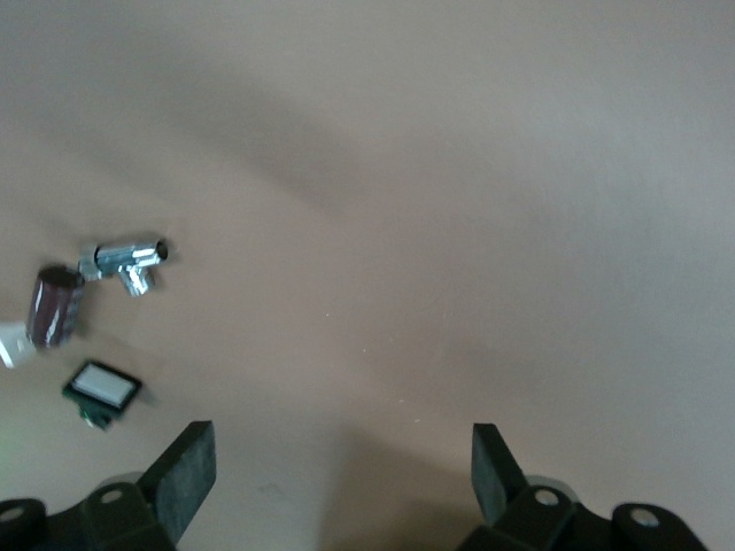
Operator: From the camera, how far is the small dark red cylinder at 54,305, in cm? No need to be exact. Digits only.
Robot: 32
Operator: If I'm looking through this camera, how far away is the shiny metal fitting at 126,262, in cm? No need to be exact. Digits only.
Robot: 31
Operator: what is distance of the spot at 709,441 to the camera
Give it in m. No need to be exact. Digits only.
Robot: 0.37
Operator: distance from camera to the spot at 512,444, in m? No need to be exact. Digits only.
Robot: 0.39
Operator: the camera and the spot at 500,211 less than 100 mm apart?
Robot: no
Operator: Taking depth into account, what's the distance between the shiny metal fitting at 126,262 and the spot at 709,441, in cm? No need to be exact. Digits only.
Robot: 49
